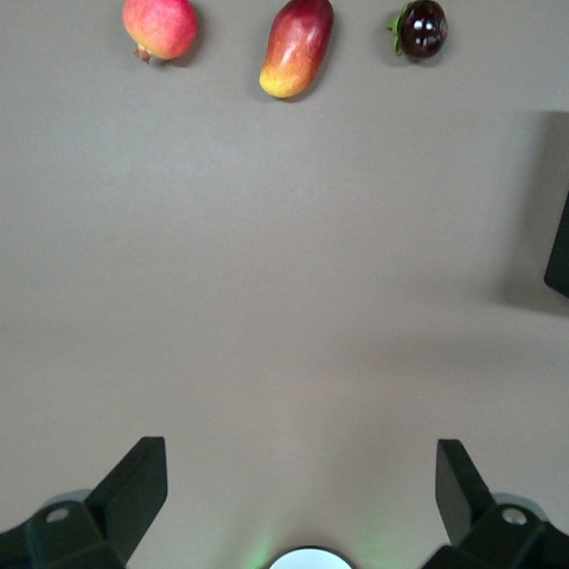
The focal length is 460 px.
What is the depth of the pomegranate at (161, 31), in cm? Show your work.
True span ≈ 7.7 cm
Endpoints: (127, 31), (197, 31)
Span in pixels = 197 − 127 = 70 px
Depth = focal length × true span / span in pixels = 460 × 7.7 / 70 = 50.6 cm
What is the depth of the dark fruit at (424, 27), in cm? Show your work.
True span ≈ 5.8 cm
Endpoints: (395, 37), (446, 21)
Span in pixels = √((446 − 395)² + (37 − 21)²) = 53 px
Depth = focal length × true span / span in pixels = 460 × 5.8 / 53 = 50.3 cm
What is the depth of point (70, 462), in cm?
68.3
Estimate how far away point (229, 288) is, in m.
0.63
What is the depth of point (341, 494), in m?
0.68
